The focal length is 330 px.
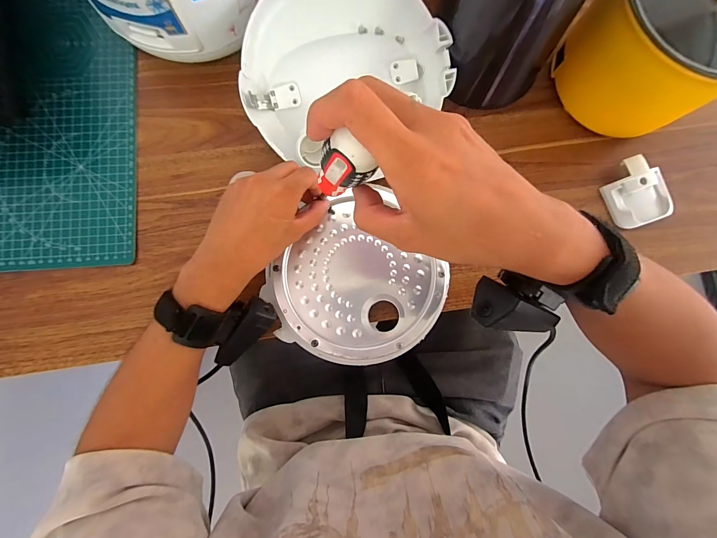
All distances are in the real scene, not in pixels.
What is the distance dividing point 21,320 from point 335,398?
0.372m

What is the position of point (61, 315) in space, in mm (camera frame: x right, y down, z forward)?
(-323, 51, 357)

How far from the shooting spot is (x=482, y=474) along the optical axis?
0.932 ft

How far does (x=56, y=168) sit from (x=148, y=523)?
14.79 inches

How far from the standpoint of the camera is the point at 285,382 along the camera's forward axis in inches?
20.03

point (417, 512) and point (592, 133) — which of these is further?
point (592, 133)

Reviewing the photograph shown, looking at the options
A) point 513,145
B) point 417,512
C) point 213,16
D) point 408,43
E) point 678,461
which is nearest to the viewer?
point 678,461

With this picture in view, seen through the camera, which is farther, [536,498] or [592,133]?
[592,133]

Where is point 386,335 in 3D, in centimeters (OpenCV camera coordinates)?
(3.0, 7.1, 35.2)

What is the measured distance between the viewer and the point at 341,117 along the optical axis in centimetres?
15.2

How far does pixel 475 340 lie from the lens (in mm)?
525

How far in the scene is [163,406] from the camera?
28.4 cm

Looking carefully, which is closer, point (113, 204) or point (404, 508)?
point (404, 508)

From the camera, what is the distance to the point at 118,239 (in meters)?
0.365

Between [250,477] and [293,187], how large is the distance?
0.418 m

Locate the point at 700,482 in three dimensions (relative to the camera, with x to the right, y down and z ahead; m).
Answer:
(0.216, 0.135, 0.208)

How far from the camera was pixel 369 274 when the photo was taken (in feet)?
1.188

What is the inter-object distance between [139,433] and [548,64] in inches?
22.91

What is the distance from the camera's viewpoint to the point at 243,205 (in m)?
0.279

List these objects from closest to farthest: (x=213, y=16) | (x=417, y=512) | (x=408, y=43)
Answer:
(x=417, y=512)
(x=213, y=16)
(x=408, y=43)

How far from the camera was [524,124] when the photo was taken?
40.2 cm

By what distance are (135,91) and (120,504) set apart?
42.1cm

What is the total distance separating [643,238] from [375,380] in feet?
1.271
